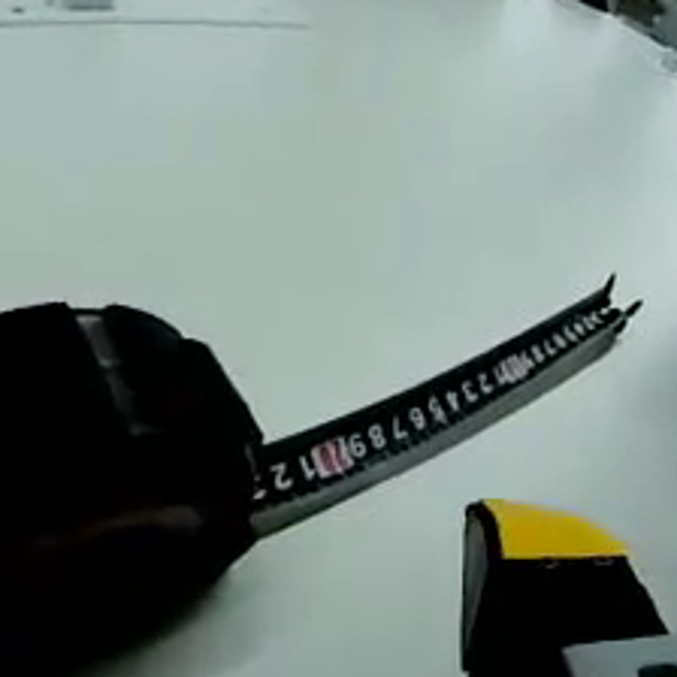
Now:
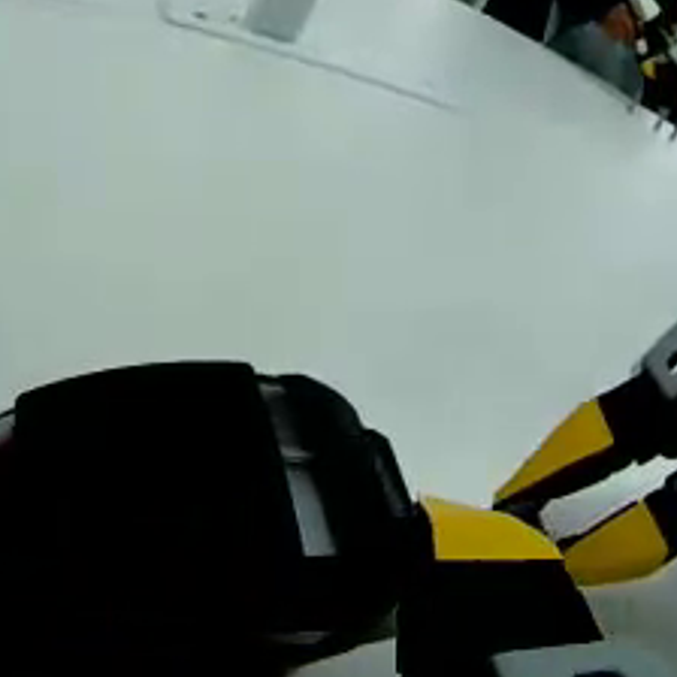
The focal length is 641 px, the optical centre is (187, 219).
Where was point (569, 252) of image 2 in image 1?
[427, 126]
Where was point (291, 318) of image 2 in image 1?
[152, 260]
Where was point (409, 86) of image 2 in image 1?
[237, 15]
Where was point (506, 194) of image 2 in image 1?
[351, 90]
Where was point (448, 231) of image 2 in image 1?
[295, 139]
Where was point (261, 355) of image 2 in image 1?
[129, 299]
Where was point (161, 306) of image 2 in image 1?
[29, 283]
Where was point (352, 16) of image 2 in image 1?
out of view
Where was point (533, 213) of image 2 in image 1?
[382, 99]
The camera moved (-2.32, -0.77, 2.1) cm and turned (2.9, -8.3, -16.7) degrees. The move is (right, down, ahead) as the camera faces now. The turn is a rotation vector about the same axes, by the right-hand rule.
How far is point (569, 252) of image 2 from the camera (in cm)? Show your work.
Match in image 1: (427, 126)
Lens distortion: too large to triangulate
Estimated depth ≈ 39.5 cm
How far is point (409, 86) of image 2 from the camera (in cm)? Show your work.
Match in image 1: (237, 15)
Lens distortion: too large to triangulate
Estimated depth ≈ 53.7 cm
